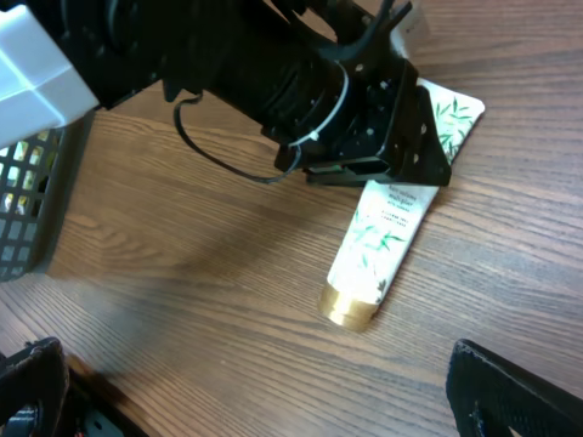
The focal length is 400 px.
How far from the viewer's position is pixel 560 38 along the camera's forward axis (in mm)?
331

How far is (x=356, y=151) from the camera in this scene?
0.803 ft

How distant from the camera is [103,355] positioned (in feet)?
1.638

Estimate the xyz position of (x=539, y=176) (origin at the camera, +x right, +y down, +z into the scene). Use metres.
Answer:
(0.191, -0.032, 0.321)

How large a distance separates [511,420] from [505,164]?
0.981 ft

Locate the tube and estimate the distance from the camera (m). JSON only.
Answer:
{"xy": [386, 237], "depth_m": 0.334}

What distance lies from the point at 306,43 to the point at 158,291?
1.191 ft

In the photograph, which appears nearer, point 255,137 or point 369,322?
point 369,322

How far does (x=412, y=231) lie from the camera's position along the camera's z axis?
0.336m

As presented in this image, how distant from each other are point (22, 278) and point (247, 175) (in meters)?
0.461

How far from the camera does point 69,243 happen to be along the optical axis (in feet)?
1.873

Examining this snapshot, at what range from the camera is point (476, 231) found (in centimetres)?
33.3

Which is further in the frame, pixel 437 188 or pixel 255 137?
pixel 255 137

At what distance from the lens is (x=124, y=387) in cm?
47.4

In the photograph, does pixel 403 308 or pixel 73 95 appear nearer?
pixel 73 95

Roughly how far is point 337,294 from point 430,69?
222 mm

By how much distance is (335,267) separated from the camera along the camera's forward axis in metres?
0.339

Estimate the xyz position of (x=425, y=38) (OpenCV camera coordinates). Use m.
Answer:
(0.125, -0.169, 0.379)
